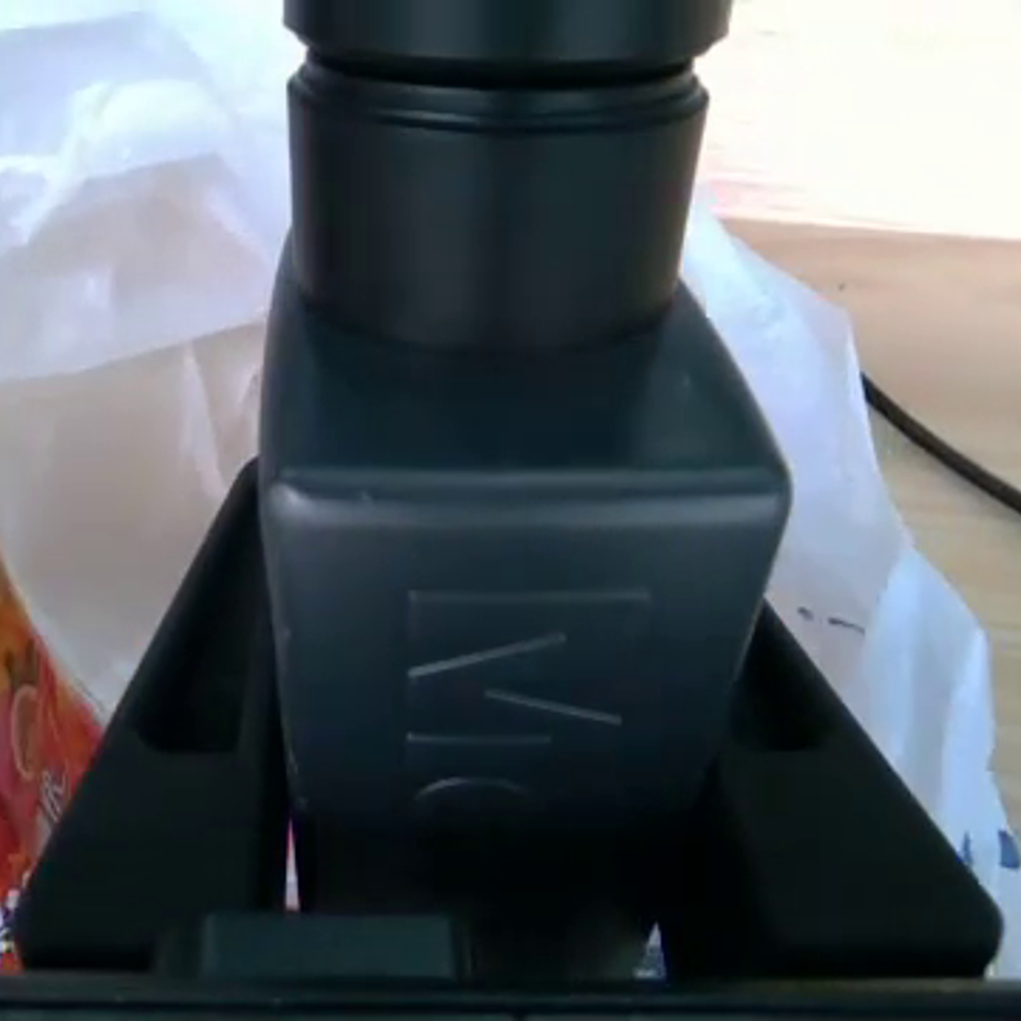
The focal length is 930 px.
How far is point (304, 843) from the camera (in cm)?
8.0
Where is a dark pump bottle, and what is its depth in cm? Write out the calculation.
Position in the image: (523, 477)
Edge pixels: (262, 466), (784, 466)
Size in the image = 784 - 262 = 522 px
Physical size ≈ 3.4 cm
Depth = focal length · physical size / size in the image = 930 · 3.4 / 522 = 6.1 cm
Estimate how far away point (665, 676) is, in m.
0.07
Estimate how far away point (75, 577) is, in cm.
20.8
